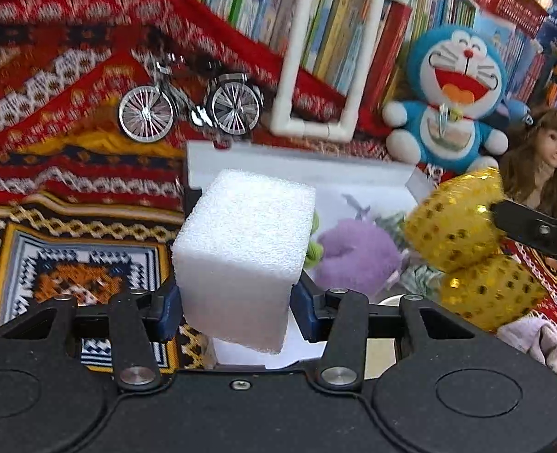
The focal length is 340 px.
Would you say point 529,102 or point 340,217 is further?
point 529,102

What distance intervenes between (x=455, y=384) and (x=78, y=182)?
1.028 feet

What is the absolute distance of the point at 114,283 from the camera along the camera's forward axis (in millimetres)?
219

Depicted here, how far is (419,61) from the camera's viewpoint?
1.470ft

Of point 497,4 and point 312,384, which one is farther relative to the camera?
point 497,4

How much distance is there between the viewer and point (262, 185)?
140 millimetres

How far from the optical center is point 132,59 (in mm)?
322

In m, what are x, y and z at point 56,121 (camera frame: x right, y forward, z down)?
(-0.249, 0.316, -0.115)

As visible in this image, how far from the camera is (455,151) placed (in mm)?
483

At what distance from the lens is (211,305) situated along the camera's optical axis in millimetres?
125

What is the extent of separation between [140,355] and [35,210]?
8.81 inches

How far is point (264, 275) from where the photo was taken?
113 mm

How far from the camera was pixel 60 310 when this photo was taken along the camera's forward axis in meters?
0.08

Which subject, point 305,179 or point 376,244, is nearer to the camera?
point 376,244

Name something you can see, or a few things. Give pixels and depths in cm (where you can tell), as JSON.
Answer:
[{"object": "white tray", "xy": [288, 165], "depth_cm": 36.8}, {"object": "patterned red blanket", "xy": [12, 197]}, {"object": "blue cat plush", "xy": [449, 96], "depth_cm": 44.8}, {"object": "purple soft toy", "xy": [357, 257], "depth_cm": 26.3}, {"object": "model bicycle", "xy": [192, 105], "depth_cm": 39.2}, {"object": "green scrunchie", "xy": [314, 250]}]

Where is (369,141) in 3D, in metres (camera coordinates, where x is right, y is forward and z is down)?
(0.146, 0.517, -0.130)

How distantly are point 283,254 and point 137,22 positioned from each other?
0.32 m

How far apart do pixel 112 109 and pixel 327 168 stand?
0.26m
